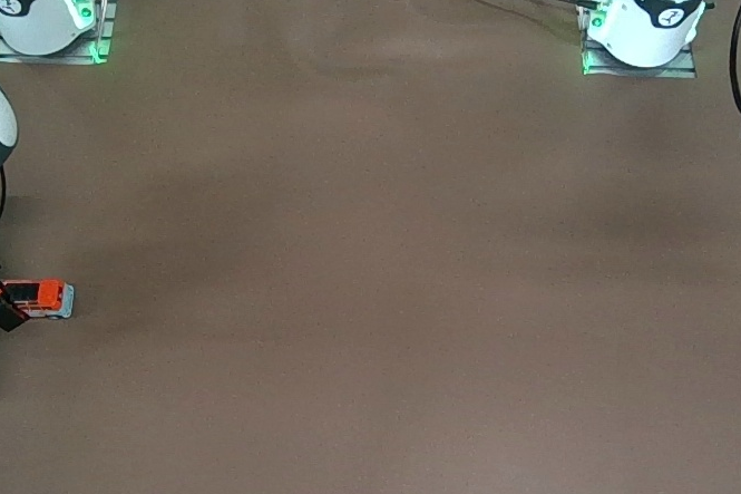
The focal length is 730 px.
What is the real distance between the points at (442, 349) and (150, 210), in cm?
51.2
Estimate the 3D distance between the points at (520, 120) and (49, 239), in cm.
79.0
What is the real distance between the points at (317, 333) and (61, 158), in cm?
51.7
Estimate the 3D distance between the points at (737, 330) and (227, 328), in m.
0.77
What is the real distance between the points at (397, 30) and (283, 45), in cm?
19.6
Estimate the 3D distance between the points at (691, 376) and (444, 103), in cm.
58.3
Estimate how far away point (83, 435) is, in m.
1.05
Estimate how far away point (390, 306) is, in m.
1.11
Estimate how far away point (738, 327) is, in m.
1.10
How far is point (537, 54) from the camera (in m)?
1.25
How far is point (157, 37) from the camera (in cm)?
126.7
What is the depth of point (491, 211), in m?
1.16
